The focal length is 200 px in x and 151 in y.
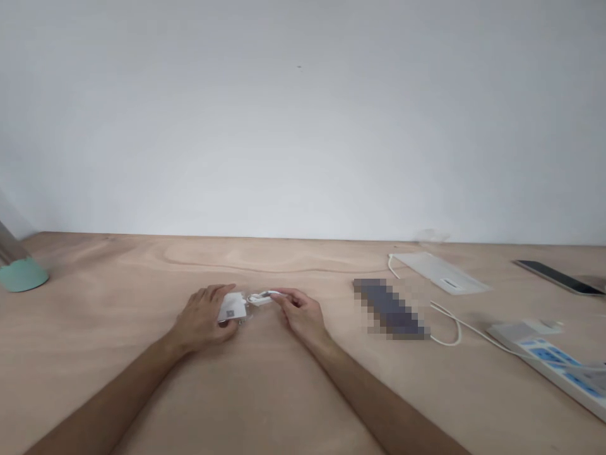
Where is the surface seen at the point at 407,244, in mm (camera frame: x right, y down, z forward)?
(366, 85, 860)

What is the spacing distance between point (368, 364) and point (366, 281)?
228 mm

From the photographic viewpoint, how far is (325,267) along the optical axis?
0.59m

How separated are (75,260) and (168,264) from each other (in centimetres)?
24.0

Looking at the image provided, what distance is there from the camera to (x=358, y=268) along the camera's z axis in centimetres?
63.1

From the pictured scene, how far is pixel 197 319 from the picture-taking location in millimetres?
294

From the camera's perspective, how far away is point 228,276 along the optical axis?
45.9cm

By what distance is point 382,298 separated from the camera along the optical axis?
1.684ft

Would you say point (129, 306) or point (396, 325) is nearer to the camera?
point (129, 306)

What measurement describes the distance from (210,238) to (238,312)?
1.226ft

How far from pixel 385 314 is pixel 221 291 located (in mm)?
355

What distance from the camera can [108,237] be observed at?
498 millimetres

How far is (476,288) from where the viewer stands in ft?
2.18

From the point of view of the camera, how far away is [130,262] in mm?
417

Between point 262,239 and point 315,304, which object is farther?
point 262,239

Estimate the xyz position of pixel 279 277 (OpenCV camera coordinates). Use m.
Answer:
(-0.064, 0.169, 0.505)

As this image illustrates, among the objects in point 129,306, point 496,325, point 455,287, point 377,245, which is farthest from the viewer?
point 377,245

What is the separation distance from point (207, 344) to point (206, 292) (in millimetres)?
101

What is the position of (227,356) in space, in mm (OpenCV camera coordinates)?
(-120, 271, 292)

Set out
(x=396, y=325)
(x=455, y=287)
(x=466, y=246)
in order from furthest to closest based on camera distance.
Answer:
(x=466, y=246) → (x=455, y=287) → (x=396, y=325)

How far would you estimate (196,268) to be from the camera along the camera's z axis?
17.96 inches

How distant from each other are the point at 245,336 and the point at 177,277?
0.757 ft
